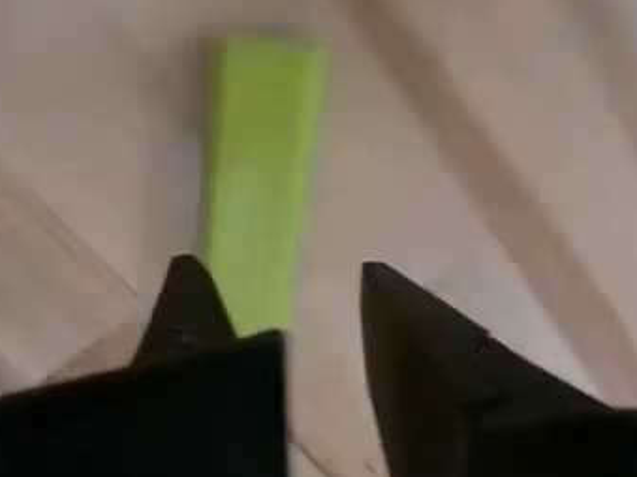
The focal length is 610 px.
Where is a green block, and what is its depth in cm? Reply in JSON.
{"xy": [258, 141], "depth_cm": 15.4}
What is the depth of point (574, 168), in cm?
16.9
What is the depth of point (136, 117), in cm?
15.2
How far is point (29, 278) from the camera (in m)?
0.168
